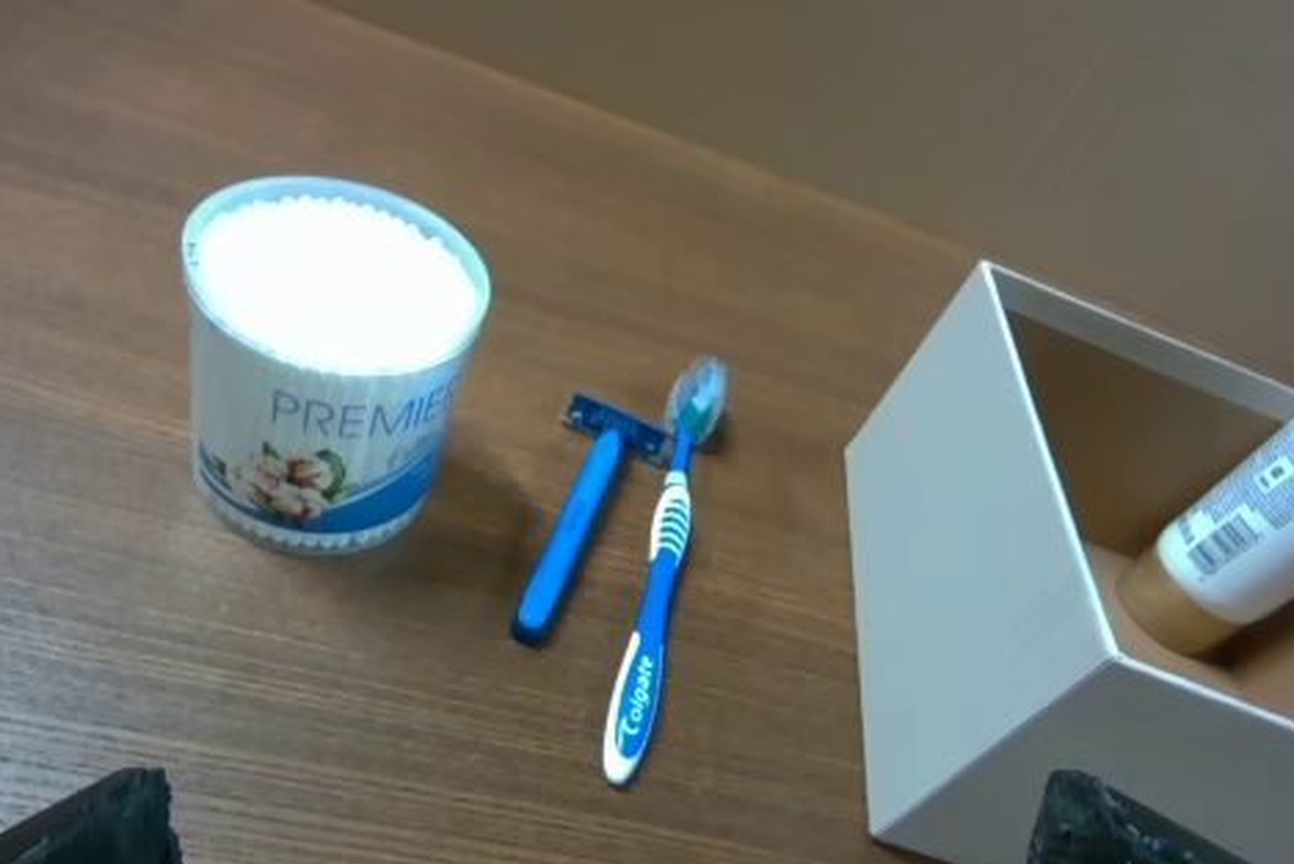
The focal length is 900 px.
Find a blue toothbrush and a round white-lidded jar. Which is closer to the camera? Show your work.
Blue toothbrush: at (702, 387), depth ≈ 36.2 cm
Round white-lidded jar: at (335, 277), depth ≈ 24.0 cm
Compare the depths: 24.0 < 36.2
Closer: round white-lidded jar
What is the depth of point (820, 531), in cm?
36.0
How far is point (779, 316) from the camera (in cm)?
46.7
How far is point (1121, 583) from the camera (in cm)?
40.0
